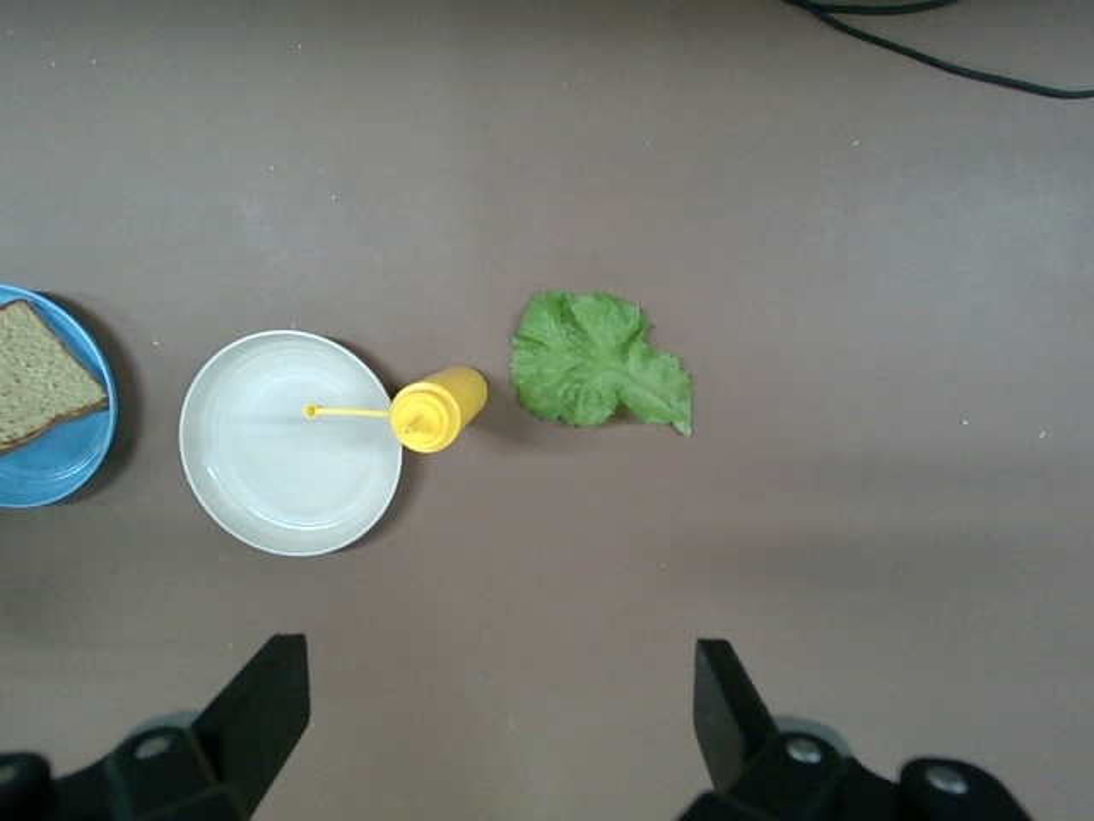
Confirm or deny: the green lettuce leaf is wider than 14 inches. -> No
